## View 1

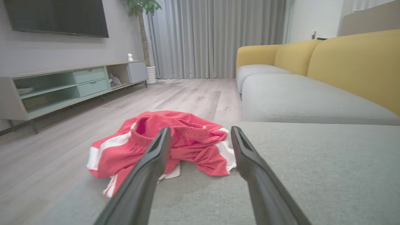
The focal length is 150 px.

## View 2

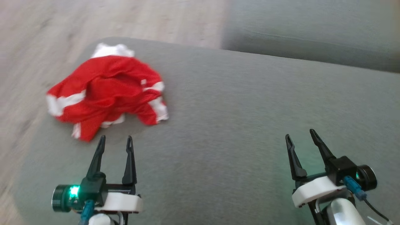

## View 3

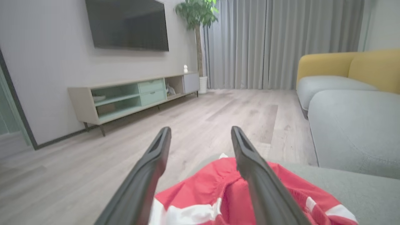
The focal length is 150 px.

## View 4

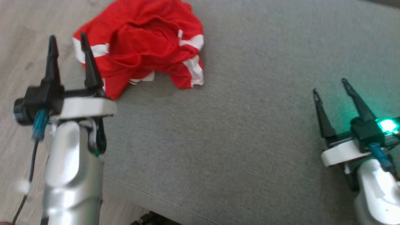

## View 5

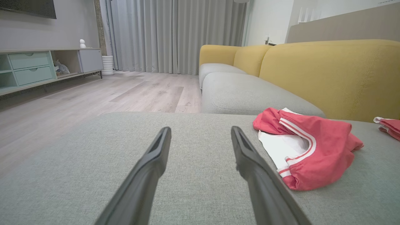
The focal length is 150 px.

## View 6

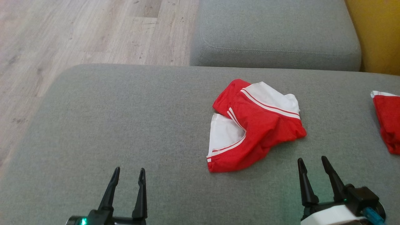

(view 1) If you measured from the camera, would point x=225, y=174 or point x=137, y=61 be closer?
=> Pretty sure it's point x=225, y=174.
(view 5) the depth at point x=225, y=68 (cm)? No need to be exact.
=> Depth: 203cm.
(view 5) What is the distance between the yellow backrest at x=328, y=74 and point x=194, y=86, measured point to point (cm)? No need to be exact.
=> My estimate is 190cm.
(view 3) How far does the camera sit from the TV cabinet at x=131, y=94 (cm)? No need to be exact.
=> 188cm or so.
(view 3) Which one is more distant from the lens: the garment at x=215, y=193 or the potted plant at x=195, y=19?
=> It's the potted plant.
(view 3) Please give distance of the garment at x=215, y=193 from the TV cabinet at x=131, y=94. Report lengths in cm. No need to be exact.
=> Estimated: 194cm.
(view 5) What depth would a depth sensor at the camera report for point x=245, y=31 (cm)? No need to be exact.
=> Estimated at 313cm.
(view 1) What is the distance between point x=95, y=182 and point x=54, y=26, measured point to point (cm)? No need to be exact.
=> About 217cm apart.
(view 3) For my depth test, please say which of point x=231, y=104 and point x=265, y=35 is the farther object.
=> Point x=265, y=35 is more distant.
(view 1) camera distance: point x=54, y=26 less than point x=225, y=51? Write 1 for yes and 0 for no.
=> 1
